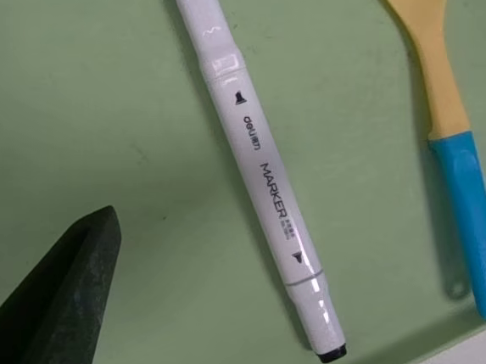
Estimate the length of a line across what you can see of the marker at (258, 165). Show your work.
True size ≈ 1.5 cm
Opposite edges: (241, 172), (280, 157)
Size in the image = √((280 - 241)² + (172 - 157)²) = 42 px
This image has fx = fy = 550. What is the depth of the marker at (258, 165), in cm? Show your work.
Depth = focal length · true size / size in the image = 550 · 1.5 / 42 = 19.6 cm
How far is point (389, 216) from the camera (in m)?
0.225
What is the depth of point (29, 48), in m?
0.193
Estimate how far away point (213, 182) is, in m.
0.211
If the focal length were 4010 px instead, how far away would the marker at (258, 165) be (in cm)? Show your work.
Depth = focal length · true size / size in the image = 4010 · 1.5 / 42 = 143.2 cm
